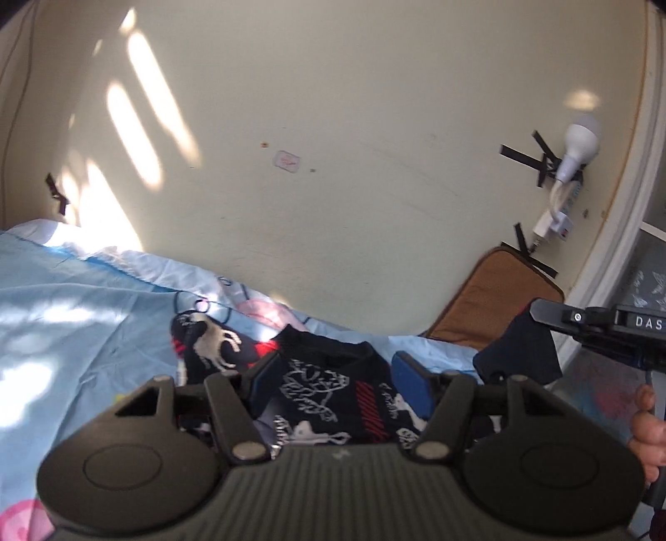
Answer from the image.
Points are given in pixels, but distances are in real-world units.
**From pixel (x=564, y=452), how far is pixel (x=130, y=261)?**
They're about 18.5 inches apart.

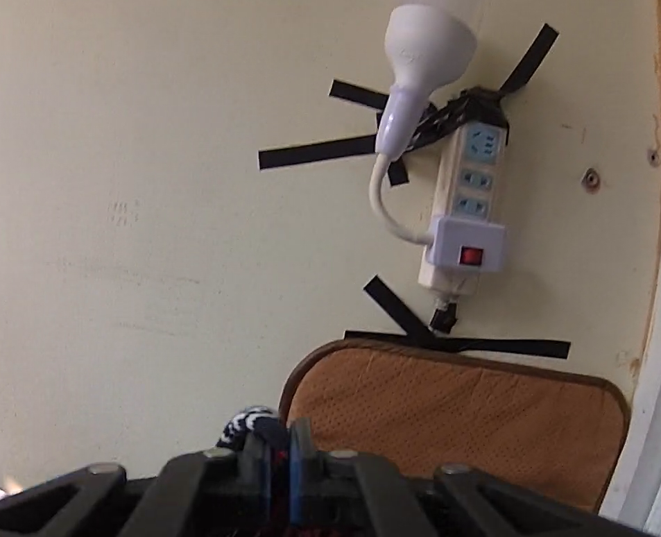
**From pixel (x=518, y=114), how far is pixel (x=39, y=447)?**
They're about 21.2 inches apart.

